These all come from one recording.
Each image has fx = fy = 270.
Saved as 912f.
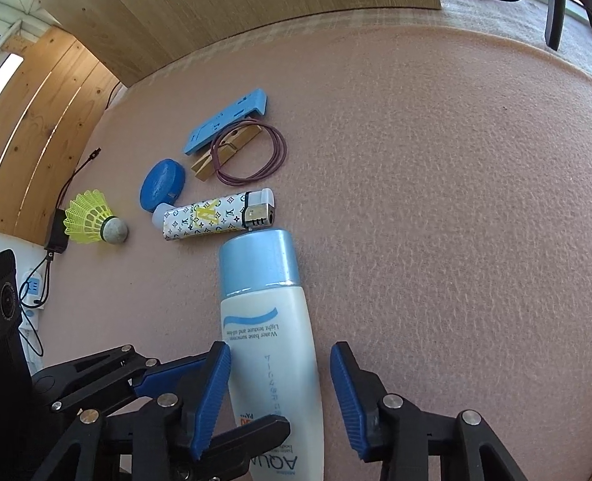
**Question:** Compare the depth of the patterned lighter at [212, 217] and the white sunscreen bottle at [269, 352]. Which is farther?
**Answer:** patterned lighter

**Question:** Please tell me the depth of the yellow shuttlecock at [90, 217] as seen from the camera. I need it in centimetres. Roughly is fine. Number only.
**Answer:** 22

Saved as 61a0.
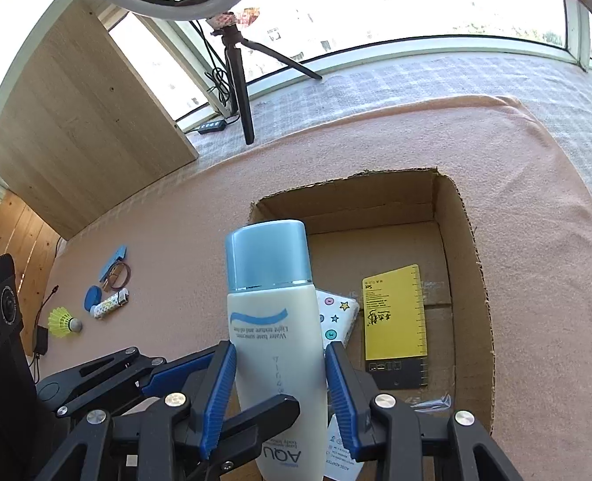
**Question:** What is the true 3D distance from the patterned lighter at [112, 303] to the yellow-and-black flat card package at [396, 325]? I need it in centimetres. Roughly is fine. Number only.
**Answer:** 39

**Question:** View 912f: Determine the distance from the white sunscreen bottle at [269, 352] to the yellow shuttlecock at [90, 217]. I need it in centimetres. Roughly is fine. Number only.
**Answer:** 24

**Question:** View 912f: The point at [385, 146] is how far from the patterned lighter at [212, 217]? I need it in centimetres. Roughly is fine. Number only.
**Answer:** 11

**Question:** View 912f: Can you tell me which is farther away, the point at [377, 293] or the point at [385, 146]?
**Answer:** point at [385, 146]

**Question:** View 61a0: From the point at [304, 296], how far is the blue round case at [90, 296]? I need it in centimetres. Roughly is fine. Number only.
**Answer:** 46

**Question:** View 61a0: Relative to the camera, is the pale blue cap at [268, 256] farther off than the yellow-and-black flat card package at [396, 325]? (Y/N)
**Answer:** N

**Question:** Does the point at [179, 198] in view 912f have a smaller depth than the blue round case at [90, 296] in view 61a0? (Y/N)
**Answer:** Y

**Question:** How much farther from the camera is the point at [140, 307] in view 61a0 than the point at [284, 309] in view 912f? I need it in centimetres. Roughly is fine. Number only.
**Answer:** 21

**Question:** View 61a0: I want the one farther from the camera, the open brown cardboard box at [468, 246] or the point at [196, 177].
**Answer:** point at [196, 177]

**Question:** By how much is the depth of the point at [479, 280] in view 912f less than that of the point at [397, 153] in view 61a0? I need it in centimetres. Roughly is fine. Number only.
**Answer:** 19

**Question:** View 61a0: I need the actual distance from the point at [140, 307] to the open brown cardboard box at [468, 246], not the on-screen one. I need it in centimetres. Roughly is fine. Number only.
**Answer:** 39

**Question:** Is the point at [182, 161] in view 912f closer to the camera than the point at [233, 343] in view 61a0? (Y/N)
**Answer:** N

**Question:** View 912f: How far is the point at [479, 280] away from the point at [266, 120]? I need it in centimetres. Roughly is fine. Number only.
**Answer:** 17

